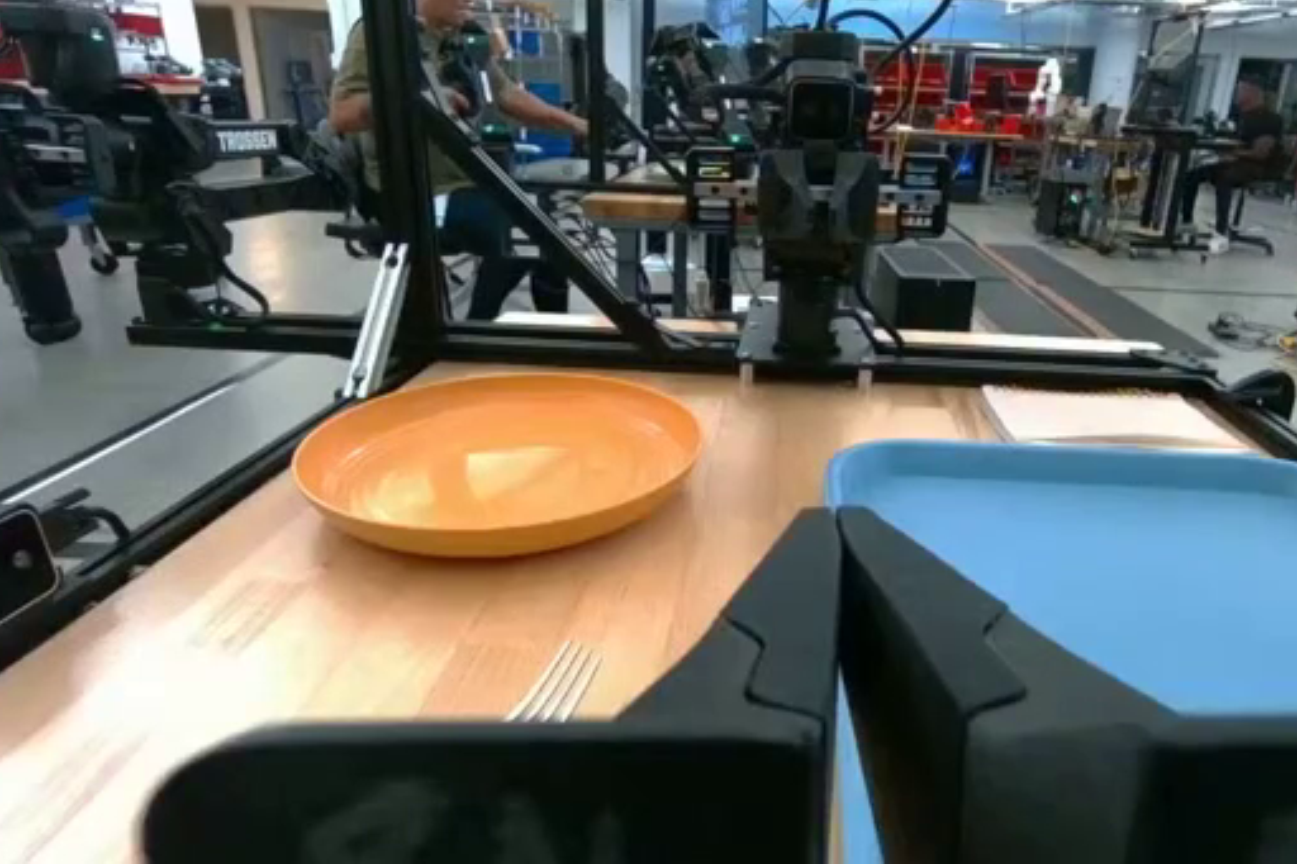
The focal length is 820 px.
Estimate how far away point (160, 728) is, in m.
0.318
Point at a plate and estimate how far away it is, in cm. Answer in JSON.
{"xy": [482, 467], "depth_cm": 55.5}
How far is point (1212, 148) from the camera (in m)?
5.063
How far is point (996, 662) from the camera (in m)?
0.064
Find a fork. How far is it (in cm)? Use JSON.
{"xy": [556, 695], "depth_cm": 34.7}
